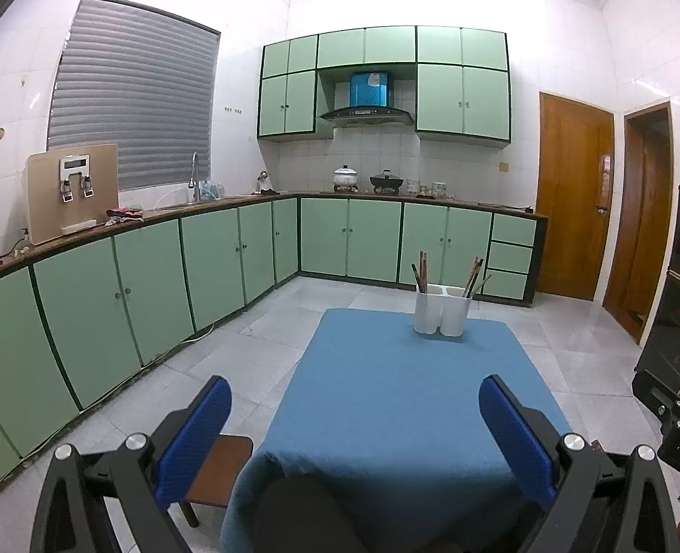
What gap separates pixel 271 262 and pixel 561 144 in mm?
2942

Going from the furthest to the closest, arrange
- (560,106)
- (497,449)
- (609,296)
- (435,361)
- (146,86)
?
(609,296)
(560,106)
(146,86)
(435,361)
(497,449)

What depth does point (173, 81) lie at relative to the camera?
1.653 m

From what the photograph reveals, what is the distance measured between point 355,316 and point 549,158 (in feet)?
8.785

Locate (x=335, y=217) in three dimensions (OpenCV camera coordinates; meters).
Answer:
(-0.045, -0.522, 2.630)

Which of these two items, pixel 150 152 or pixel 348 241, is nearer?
pixel 150 152

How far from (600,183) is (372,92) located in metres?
2.427

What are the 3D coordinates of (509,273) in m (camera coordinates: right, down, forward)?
(1.395, -0.044, 2.217)

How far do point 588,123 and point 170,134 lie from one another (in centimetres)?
371.1

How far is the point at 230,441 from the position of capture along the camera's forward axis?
0.726 m

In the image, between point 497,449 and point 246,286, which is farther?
point 246,286

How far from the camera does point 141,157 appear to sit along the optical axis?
1623mm

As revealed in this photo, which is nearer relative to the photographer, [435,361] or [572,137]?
[435,361]

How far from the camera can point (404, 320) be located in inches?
35.06

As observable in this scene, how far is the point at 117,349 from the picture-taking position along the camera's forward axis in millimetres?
1134

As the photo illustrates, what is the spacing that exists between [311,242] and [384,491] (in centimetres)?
249.9

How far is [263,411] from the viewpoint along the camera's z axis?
3.853 ft

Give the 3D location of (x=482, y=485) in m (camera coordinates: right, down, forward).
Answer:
(0.229, 0.337, 0.364)

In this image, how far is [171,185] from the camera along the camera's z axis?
1931 mm

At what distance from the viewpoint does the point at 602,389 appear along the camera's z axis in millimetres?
1130

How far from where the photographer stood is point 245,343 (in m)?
1.698

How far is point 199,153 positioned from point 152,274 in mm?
1282

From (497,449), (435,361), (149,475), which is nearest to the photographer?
(149,475)
